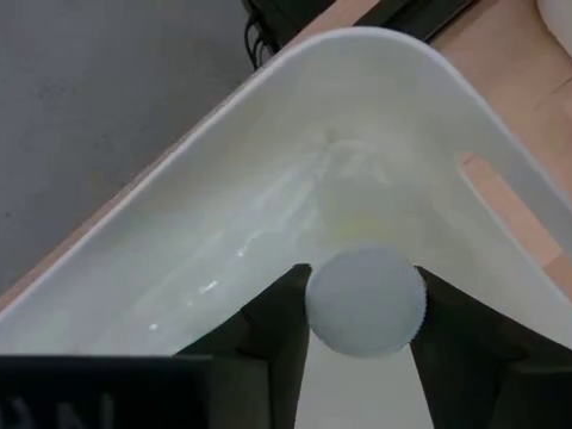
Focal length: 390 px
Operator: i need the depth for the white cap seen at [365, 302]
A rough figure will do. Write numbers in words.
Robot: Eighty-one millimetres
Operator: Between the surface at [271, 306] and the surface at [561, 63], which is at greater depth?
Robot: The surface at [561, 63]
Operator: Could you estimate how far the surface at [311, 212] is from the camera? A rough figure will do. Write numbers in words.
Robot: One hundred fifty-nine millimetres
